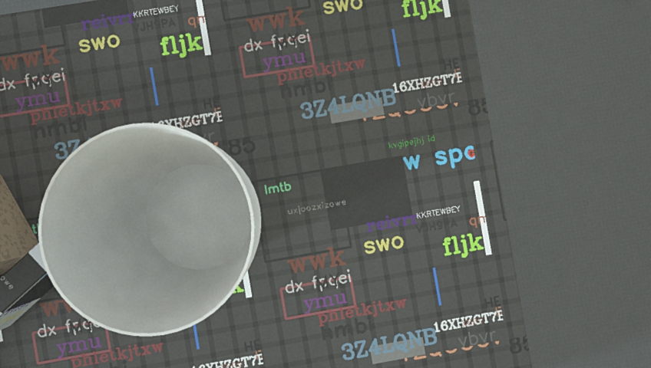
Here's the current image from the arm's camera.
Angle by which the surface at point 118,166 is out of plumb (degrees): 6°
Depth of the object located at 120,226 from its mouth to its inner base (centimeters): 9.2 centimeters
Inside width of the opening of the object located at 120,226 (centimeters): 8.9 centimeters
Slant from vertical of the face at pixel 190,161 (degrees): 17°
